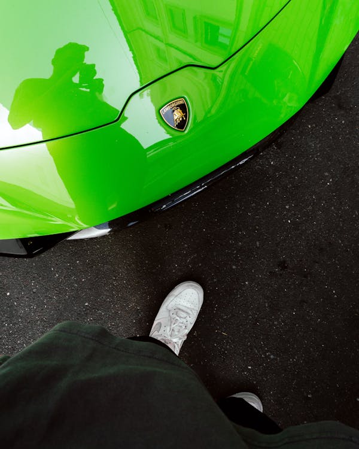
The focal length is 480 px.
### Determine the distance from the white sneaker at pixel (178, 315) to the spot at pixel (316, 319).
0.41 metres.

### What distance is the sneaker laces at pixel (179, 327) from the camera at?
1.46 metres.

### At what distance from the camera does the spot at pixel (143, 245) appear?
1.48 metres.

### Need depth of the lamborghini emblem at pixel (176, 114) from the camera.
0.97 metres.

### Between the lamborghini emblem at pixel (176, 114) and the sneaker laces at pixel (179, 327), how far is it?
0.72 metres.

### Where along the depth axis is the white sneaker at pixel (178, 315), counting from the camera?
1.46 metres.

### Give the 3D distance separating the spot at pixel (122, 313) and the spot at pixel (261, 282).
0.44 metres.

